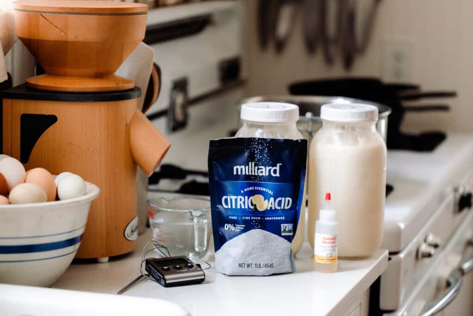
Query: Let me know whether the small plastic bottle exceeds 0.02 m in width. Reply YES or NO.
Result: YES
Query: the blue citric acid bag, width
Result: 0.14 m
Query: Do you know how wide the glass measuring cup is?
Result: 0.09 m
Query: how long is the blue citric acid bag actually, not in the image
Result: 0.20 m
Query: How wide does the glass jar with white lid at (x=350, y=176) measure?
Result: 0.12 m
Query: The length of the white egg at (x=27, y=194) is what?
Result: 0.05 m
